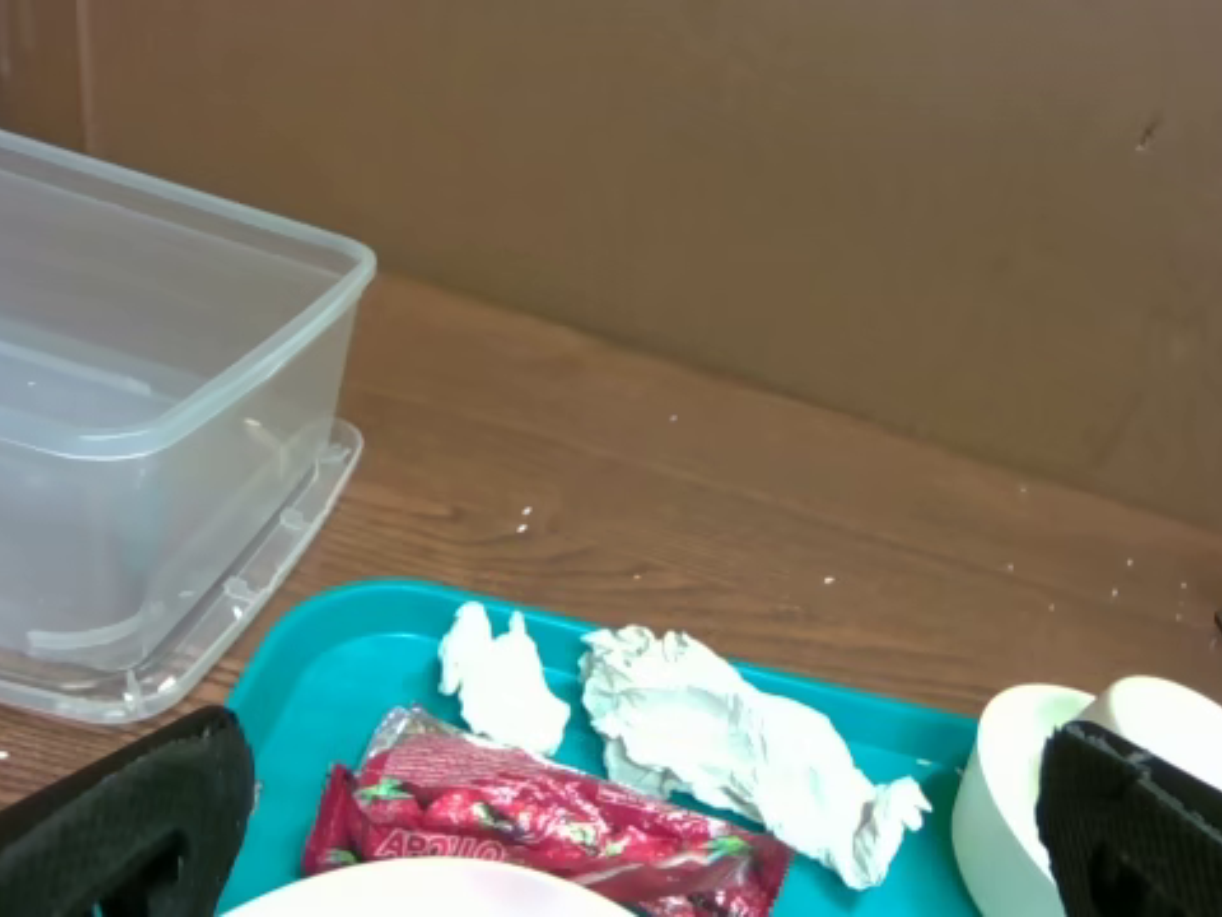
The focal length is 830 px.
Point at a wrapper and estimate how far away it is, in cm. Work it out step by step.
Position in the image: (558, 821)
Endpoints: (327, 787), (776, 842)
Size in pixels = √((776 - 327)² + (842 - 787)²) = 452 px
True size ≈ 12.8 cm
Depth = focal length · true size / size in pixels = 830 · 12.8 / 452 = 23.5 cm
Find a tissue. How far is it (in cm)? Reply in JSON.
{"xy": [721, 739], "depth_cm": 29.2}
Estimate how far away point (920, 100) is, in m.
0.515
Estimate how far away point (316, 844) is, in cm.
22.5
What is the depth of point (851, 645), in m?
0.393
